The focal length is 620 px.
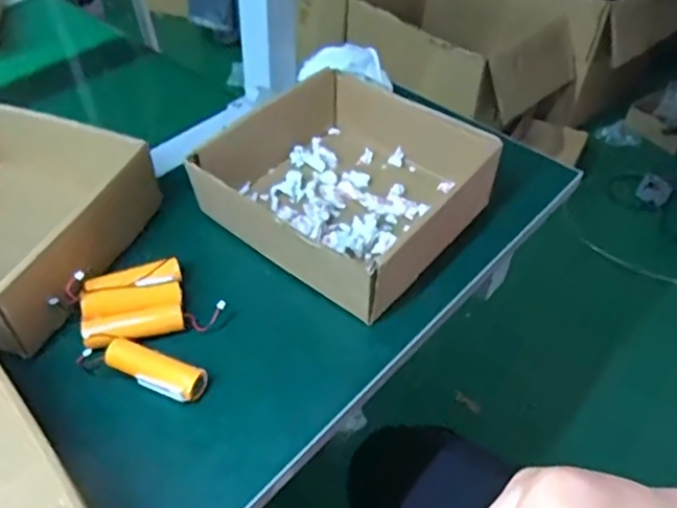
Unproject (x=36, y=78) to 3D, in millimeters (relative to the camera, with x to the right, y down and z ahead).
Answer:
(-482, -279, 986)

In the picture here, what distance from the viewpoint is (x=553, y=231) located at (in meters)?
1.558

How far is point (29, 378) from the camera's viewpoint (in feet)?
1.445

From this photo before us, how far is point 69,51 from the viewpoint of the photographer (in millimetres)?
971

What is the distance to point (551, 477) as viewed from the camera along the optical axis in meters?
0.258

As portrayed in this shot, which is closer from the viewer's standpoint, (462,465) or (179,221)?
(179,221)

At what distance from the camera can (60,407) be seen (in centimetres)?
42.7

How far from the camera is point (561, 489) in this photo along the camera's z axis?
0.825ft

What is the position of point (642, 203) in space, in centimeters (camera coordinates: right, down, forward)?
(85.9, -14.3, 175.1)

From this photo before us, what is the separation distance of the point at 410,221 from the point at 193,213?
0.634ft

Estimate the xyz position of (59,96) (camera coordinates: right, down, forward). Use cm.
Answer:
(-46.0, -25.9, 101.8)

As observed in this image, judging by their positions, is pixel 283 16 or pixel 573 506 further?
pixel 283 16

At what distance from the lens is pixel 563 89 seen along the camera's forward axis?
6.601ft

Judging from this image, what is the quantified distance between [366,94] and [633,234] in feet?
4.191

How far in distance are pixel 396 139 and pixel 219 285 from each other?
0.761 feet

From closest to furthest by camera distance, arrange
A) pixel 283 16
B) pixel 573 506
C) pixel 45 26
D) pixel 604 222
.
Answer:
pixel 573 506 < pixel 283 16 < pixel 45 26 < pixel 604 222

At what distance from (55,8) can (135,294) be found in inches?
25.53

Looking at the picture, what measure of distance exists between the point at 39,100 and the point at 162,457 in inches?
31.56

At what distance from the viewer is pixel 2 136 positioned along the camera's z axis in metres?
0.583

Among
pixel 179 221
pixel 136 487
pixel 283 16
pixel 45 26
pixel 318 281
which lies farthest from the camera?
pixel 45 26

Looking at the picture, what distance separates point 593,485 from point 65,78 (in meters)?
1.000

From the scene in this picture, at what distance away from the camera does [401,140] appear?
0.599 metres

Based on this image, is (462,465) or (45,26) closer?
(462,465)
